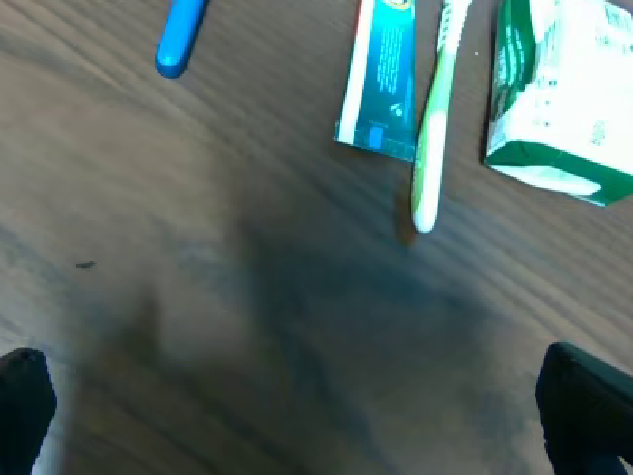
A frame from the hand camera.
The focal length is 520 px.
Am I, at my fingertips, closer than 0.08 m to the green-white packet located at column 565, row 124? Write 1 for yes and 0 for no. 0
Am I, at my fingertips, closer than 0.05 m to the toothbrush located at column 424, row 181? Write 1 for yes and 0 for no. 0
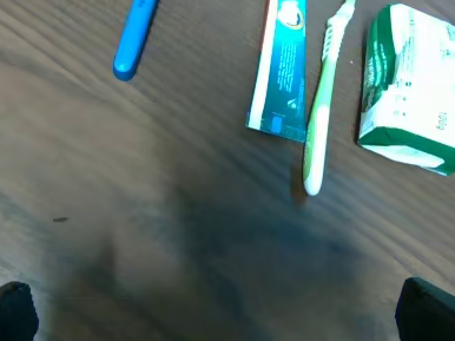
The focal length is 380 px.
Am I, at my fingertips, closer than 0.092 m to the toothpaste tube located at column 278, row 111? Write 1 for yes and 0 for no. 0
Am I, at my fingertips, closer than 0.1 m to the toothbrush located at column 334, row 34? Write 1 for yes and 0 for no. 0
